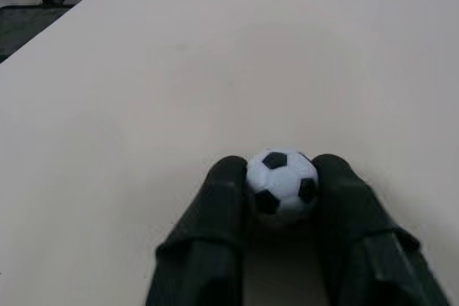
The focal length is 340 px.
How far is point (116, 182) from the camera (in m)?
0.103
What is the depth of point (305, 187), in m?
0.078
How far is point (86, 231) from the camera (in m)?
0.093
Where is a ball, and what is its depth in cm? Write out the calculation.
Pixel: (283, 177)
Edges: (282, 149), (282, 224)
Apparent span = 224 - 149 = 75 px
Actual span ≈ 1.9 cm
Depth = focal length × actual span / apparent span = 340 × 1.9 / 75 = 8.6 cm
